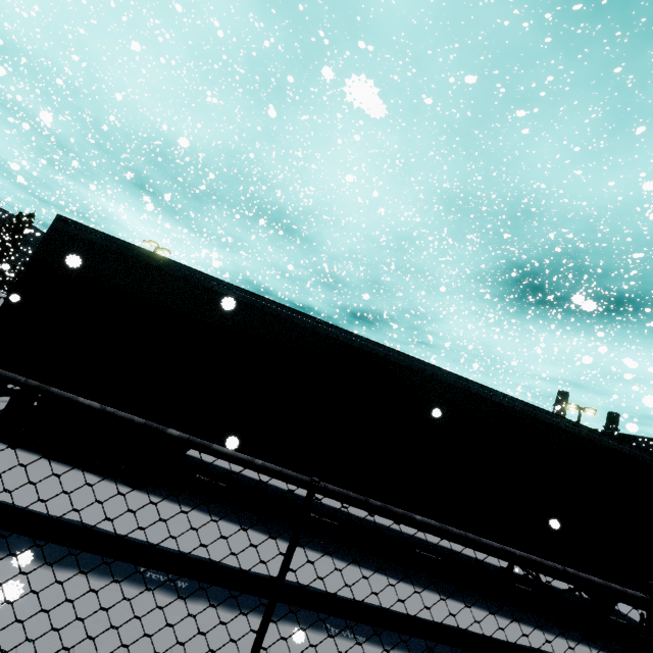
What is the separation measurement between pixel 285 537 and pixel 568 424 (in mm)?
5810

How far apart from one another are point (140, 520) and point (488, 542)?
14.8 ft

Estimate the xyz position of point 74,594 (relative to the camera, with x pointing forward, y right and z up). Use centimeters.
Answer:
(349, -269, -287)

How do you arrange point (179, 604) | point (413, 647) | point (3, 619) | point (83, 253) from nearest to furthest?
point (3, 619), point (179, 604), point (413, 647), point (83, 253)

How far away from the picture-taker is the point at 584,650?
221 inches

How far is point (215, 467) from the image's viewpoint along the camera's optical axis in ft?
25.2

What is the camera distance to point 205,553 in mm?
4219

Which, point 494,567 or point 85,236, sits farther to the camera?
point 494,567

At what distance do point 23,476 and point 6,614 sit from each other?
1.88 m

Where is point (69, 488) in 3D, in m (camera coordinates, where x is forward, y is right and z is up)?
(4.53, -3.56, -2.24)

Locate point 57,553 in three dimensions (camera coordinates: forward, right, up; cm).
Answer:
(395, -325, -275)

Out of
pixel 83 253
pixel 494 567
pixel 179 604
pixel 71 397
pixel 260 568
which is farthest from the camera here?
pixel 494 567

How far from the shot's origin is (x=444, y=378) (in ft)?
20.5

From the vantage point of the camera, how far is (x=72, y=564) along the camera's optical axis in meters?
3.88

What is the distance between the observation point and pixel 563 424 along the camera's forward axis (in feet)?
21.2

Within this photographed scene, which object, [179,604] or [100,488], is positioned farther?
[100,488]

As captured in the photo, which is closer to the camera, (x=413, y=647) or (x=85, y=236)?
(x=413, y=647)

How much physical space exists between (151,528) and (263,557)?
5.22 ft

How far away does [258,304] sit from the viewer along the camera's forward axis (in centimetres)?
596

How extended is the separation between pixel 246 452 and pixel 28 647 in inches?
122

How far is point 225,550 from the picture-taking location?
176 inches

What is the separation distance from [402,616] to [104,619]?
3.75m

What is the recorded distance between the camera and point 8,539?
12.7 ft
